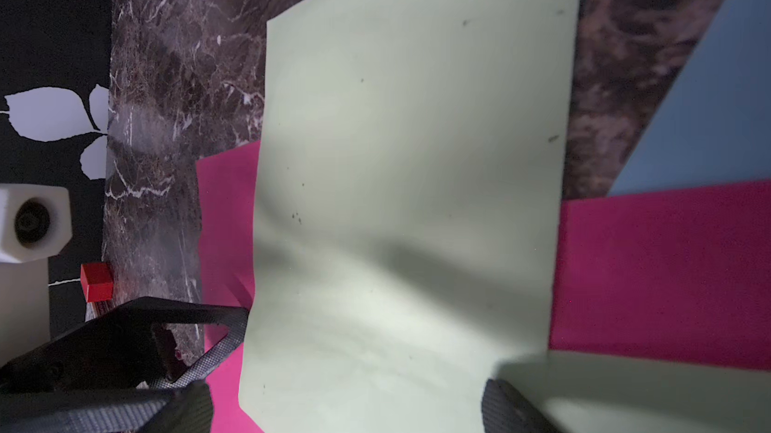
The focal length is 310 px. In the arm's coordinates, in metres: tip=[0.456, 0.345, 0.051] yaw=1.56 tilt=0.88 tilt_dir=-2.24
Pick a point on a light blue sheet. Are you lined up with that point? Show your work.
Light blue sheet: pixel (712, 96)
Going straight down, the gripper lands at: (404, 359)
Gap right in the picture ≈ 0.076 m
Gap up in the picture ≈ 0.074 m
Picture right, in the arm's axes = (cos(yaw), sin(yaw)) = (cos(1.56), sin(1.56)) = (0.011, 1.000)
Picture up, in the arm's axes = (-sin(yaw), cos(yaw)) = (-1.000, 0.011)
Move = gap right × picture right + gap up × picture up = 0.076 × (0.011, 1.000) + 0.074 × (-1.000, 0.011) = (-0.073, 0.077) m
Target = tip + move = (0.456, 0.345) + (-0.073, 0.077) = (0.383, 0.422) m
Distance to move = √((-0.073)² + 0.077²) = 0.106 m
Lined up (within 0.02 m)? 0.106 ≥ 0.02, so no
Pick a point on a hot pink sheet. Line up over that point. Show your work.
Hot pink sheet: pixel (675, 281)
Going straight down, the gripper lands at: (404, 359)
Gap right in the picture ≈ 0.071 m
Gap up in the picture ≈ 0.037 m
Picture right, in the arm's axes = (cos(yaw), sin(yaw)) = (cos(1.56), sin(1.56)) = (0.011, 1.000)
Picture up, in the arm's axes = (-sin(yaw), cos(yaw)) = (-1.000, 0.011)
Move = gap right × picture right + gap up × picture up = 0.071 × (0.011, 1.000) + 0.037 × (-1.000, 0.011) = (-0.036, 0.071) m
Target = tip + move = (0.456, 0.345) + (-0.036, 0.071) = (0.420, 0.416) m
Distance to move = √((-0.036)² + 0.071²) = 0.080 m
Lined up before the move (within 0.02 m)? 0.080 ≥ 0.02, so no
